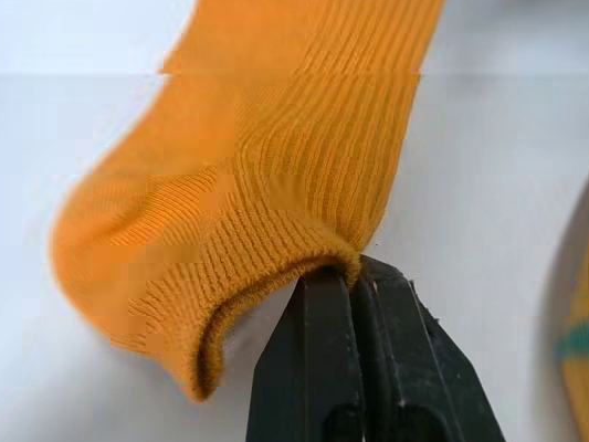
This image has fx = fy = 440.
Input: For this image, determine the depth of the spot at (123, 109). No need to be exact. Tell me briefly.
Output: From the lens, the spot at (123, 109) is about 15 centimeters away.
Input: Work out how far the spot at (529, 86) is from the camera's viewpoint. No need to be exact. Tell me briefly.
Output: In camera coordinates, the spot at (529, 86) has a depth of 16 centimeters.
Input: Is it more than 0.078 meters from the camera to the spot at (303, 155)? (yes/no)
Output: Yes.
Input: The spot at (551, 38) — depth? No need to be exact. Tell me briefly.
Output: The z-distance from the camera to the spot at (551, 38) is 18 centimeters.
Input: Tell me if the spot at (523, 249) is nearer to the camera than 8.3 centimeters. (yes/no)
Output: No.
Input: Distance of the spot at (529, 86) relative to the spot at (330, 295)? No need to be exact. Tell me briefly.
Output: Measured point to point, the spot at (330, 295) and the spot at (529, 86) are 14 centimeters apart.
